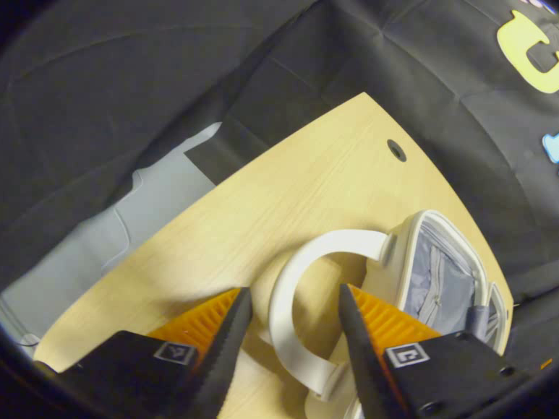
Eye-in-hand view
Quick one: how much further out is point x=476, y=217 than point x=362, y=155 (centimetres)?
34.1 centimeters
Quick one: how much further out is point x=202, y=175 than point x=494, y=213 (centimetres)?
45.5 centimeters
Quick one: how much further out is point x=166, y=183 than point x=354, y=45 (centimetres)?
37.4 centimeters
